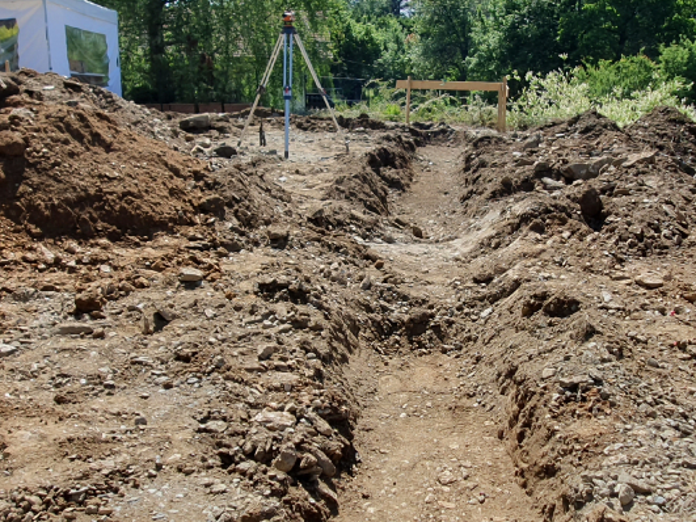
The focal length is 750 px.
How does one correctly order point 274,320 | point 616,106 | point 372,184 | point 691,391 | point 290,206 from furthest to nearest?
point 616,106 → point 372,184 → point 290,206 → point 274,320 → point 691,391

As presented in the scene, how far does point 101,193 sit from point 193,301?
2.01 meters

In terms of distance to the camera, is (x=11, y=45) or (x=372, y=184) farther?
(x=11, y=45)

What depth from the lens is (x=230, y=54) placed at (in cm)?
2555

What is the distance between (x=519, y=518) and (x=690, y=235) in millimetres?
4429

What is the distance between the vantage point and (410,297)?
6.39 metres

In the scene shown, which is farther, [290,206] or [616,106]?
[616,106]

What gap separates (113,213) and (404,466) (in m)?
3.61

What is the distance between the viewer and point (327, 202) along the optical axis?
8690 mm

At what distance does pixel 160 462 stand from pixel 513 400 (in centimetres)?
215

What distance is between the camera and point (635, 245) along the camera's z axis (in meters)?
6.66

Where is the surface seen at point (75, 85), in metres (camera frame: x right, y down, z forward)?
(-4.05, -2.62, 11.70)

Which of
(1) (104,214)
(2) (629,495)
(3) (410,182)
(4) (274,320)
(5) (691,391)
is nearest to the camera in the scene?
(2) (629,495)

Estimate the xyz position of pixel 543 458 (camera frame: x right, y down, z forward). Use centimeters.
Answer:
(101, 102, 378)

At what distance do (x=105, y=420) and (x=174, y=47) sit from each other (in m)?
23.7

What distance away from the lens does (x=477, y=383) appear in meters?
5.12

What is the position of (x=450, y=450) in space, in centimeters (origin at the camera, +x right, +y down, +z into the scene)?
(60, 111, 433)

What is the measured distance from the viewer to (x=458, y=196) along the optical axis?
451 inches

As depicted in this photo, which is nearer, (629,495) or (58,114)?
(629,495)

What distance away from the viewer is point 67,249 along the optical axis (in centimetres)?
609

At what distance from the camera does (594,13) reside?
2850 cm

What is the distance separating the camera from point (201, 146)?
11.7 m

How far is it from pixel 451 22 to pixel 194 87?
1558 cm
